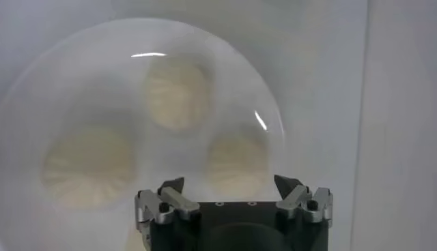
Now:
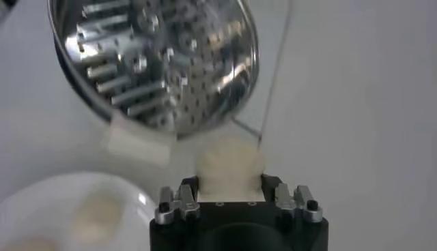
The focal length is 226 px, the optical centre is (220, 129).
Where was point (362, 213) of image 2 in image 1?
out of view
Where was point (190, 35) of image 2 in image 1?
out of view
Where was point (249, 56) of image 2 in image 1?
out of view
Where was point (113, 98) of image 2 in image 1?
out of view
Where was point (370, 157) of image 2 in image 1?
out of view
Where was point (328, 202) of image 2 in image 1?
out of view
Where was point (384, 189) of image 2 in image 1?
out of view
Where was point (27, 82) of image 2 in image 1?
out of view
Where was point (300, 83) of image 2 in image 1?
out of view
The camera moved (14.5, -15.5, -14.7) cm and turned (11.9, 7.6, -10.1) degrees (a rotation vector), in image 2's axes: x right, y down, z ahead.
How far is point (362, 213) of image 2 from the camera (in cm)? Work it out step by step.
In image 1: out of view, so can't triangulate
Depth by eye ≈ 73.1 cm
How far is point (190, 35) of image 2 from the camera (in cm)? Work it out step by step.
In image 1: out of view, so can't triangulate
Depth by eye ≈ 40.5 cm
